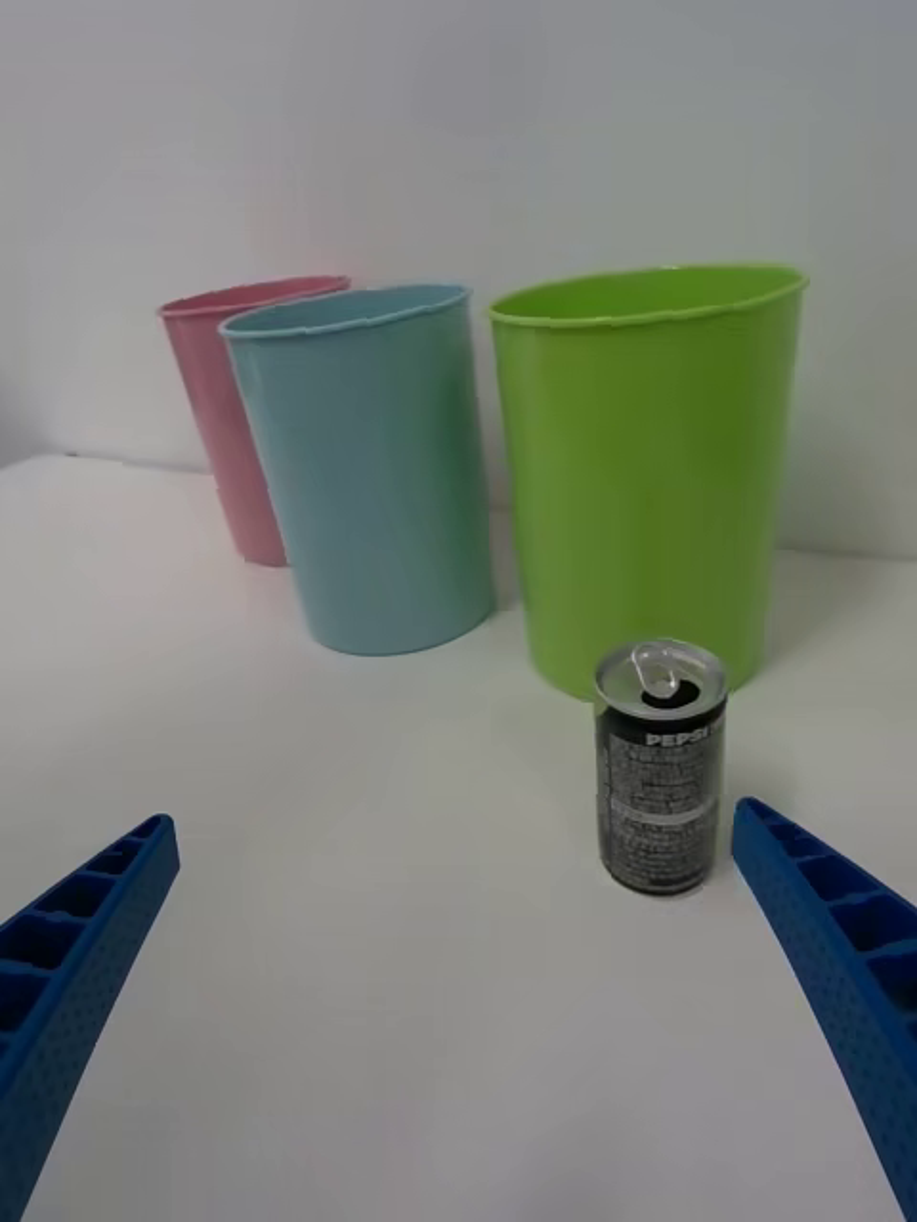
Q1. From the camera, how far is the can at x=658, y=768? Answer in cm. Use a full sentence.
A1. The can at x=658, y=768 sits 28.8 cm from the camera.

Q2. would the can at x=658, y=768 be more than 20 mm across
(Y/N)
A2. Y.

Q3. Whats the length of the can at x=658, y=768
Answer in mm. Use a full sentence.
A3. Tip to tip, the can at x=658, y=768 measures about 112 mm.

